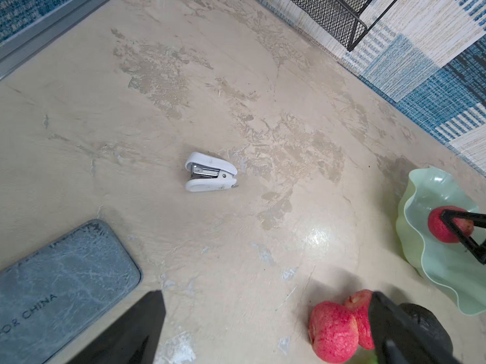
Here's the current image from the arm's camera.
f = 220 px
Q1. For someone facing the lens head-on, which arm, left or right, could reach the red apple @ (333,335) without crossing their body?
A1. left

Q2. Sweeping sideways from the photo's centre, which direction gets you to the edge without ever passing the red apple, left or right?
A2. left

